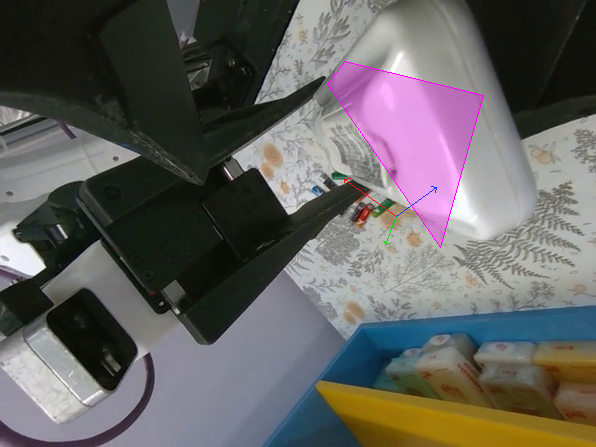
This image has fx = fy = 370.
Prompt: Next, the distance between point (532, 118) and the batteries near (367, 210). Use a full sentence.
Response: The 3D distance between point (532, 118) and the batteries near (367, 210) comes to 39.1 centimetres.

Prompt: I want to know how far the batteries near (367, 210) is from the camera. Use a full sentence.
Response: The distance from the camera to the batteries near (367, 210) is 47.0 centimetres.

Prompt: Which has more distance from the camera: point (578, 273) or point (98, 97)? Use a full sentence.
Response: Of point (98, 97) and point (578, 273), the camera is farther from point (578, 273).

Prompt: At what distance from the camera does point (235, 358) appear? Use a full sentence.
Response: From the lens, point (235, 358) is about 69.0 centimetres away.

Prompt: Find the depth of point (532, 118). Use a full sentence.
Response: The camera is separated from point (532, 118) by 8.0 centimetres.

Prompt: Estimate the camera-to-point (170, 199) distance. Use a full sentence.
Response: From the lens, point (170, 199) is about 19.4 centimetres away.

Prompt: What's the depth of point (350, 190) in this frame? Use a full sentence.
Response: The range from the camera to point (350, 190) is 18.2 centimetres.

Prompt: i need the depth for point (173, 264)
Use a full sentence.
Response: Point (173, 264) is at a depth of 18.5 centimetres.

